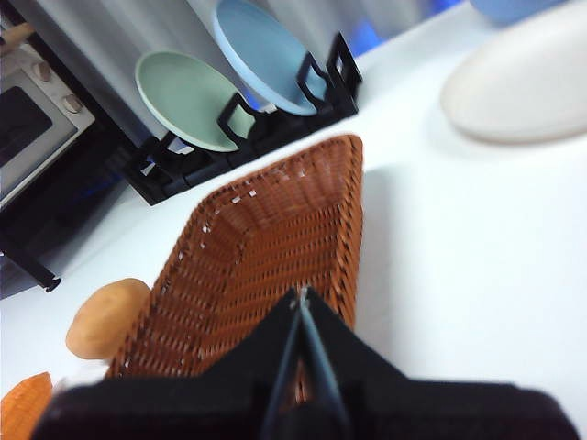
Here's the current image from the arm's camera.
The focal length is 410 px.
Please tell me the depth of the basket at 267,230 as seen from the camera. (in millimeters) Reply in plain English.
Looks like 438 mm.
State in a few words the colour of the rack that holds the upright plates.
Black
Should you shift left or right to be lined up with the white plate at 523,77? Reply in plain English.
Pretty sure it's right.
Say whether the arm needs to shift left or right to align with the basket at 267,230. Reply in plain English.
left
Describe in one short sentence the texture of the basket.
The basket has a woven, wicker-like texture.
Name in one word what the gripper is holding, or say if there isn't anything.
Nothing
